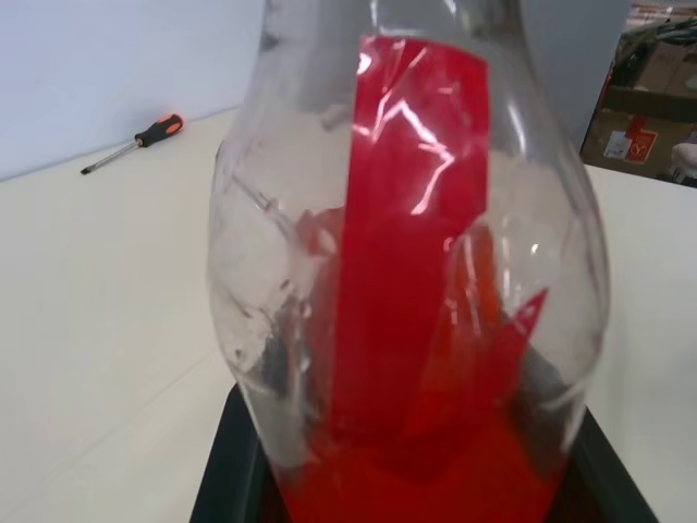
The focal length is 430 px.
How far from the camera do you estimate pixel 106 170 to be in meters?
0.54

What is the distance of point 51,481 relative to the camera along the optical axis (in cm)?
22.4

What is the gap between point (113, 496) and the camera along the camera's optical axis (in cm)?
21.8

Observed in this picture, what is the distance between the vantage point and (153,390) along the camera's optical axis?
0.27m

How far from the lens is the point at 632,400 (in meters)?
0.26

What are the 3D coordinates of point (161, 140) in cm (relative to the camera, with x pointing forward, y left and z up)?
(63.2, 27.6, 18.4)

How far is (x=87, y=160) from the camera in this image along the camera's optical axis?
0.57m

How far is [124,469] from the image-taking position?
22.9 cm

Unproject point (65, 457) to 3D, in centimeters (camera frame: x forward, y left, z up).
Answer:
(23.5, 15.6, -10.8)

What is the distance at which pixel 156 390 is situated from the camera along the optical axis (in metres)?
0.27

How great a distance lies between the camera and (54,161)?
21.76 inches

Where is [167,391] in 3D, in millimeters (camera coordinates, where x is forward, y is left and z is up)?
(269, 114, -81)

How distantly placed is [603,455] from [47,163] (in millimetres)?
662
